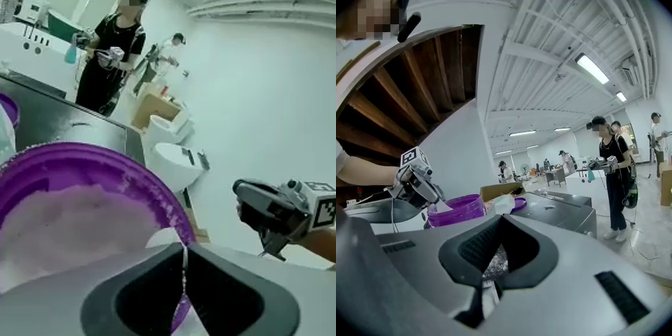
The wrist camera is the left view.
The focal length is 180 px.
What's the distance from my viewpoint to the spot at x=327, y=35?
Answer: Approximately 3.6 feet.
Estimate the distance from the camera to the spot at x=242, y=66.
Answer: Approximately 6.8 feet.
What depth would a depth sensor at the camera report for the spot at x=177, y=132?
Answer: Approximately 8.2 feet.
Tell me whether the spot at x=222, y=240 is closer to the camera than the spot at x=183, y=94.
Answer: Yep.
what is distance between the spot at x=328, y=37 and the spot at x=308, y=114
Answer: Approximately 2.9 feet.
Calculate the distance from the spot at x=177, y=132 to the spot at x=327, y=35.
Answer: Approximately 7.1 feet.
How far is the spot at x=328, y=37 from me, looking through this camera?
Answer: Approximately 3.6 feet.
